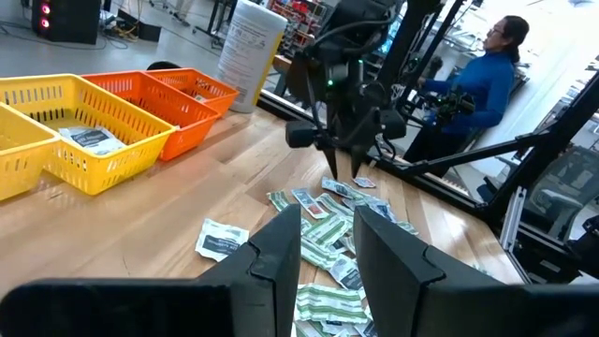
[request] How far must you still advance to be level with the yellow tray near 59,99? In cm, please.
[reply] approx. 27.1 centimeters
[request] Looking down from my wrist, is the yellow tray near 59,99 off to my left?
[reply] yes
